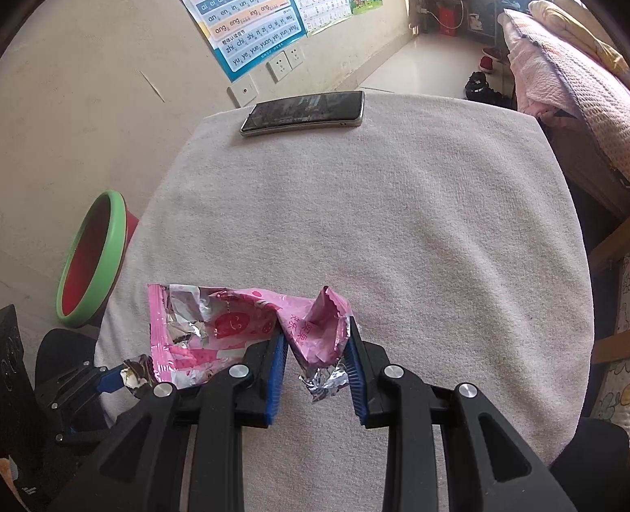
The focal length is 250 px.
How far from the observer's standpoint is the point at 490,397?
4.64 inches

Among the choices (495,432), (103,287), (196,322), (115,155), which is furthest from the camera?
(115,155)

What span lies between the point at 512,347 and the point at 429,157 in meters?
0.184

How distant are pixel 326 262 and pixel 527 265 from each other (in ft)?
0.553

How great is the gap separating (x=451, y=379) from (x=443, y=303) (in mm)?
54

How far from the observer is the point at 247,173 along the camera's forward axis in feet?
0.876

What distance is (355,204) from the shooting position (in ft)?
0.693

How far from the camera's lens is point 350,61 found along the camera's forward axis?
92.6cm

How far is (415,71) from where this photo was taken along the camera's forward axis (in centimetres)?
103.2

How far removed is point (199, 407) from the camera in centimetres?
6.2

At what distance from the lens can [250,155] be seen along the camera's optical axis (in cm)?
28.1

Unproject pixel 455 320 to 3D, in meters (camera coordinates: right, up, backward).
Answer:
(0.098, -0.044, -0.150)

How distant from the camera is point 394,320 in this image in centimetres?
16.3

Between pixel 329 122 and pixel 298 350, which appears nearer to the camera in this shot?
pixel 298 350

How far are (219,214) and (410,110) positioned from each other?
0.253m

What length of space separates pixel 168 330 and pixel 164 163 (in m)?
0.575

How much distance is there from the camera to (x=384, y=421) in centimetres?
6.5

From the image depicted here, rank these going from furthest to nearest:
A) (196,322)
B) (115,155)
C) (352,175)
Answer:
(115,155) > (352,175) > (196,322)

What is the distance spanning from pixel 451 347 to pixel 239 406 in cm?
14.2

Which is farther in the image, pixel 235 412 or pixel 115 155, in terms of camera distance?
pixel 115 155

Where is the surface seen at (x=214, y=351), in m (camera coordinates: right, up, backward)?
(-0.062, -0.058, -0.137)

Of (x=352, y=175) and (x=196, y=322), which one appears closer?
(x=196, y=322)

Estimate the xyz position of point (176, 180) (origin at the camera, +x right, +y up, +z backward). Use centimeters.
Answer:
(-20.0, 11.0, -31.0)
